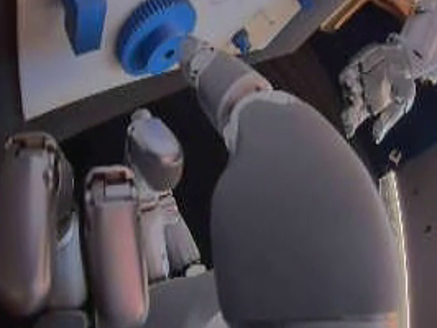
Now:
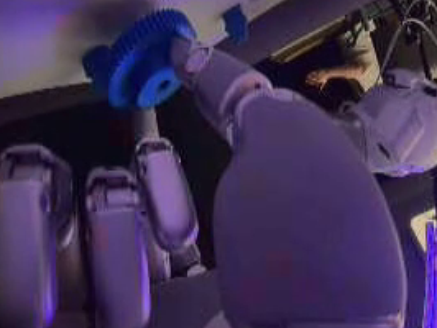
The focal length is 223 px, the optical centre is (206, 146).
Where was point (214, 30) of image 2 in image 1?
[291, 9]
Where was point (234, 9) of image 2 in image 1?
out of view
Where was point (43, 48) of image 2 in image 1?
[223, 29]
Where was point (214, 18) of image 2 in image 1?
[291, 1]
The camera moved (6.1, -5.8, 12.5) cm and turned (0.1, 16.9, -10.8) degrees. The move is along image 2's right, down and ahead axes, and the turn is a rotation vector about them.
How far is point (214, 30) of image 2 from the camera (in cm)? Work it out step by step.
In image 1: (291, 9)
Lens distortion: too large to triangulate
Depth ≈ 22.4 cm
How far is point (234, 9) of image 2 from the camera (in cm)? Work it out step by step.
In image 1: out of view, so can't triangulate
Depth ≈ 18.9 cm
